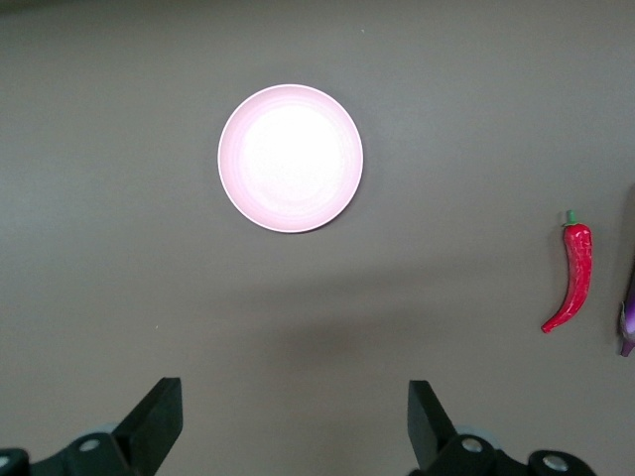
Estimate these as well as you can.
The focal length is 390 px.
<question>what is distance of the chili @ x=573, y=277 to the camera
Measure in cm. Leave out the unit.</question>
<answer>52.9</answer>
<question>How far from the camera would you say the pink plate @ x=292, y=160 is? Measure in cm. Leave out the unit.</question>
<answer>53.2</answer>
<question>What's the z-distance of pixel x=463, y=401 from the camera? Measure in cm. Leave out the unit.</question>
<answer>57.1</answer>
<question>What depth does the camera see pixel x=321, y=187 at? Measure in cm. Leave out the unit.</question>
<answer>53.4</answer>
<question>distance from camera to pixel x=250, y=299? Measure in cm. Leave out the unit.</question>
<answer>56.9</answer>
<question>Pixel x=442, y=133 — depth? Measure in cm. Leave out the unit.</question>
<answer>52.1</answer>
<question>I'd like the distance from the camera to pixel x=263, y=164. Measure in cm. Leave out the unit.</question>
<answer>53.5</answer>
